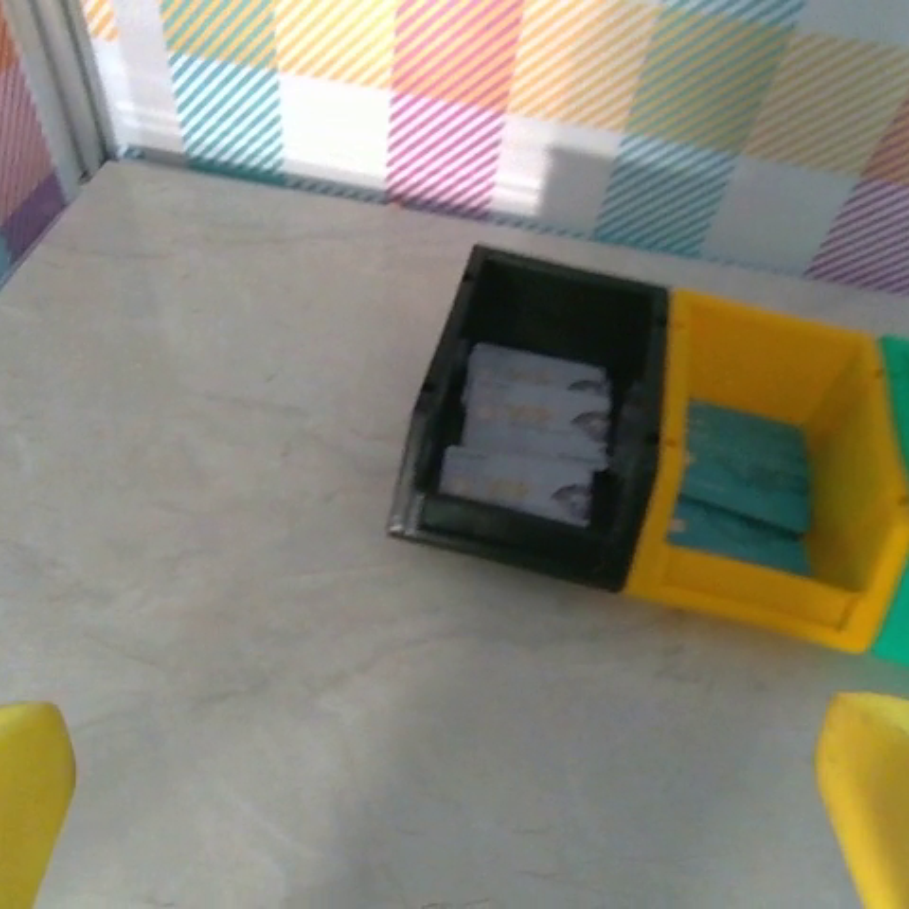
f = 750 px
<question>How far must you still advance to be level with the grey-white cards at (x=527, y=440)?
[1] 63.7 inches [2] 13.1 inches [3] 22.2 inches [4] 37.6 inches</question>
<answer>2</answer>
<question>In order to align with the grey-white cards at (x=527, y=440), should the arm translate left or right?
[1] left [2] right</question>
<answer>2</answer>
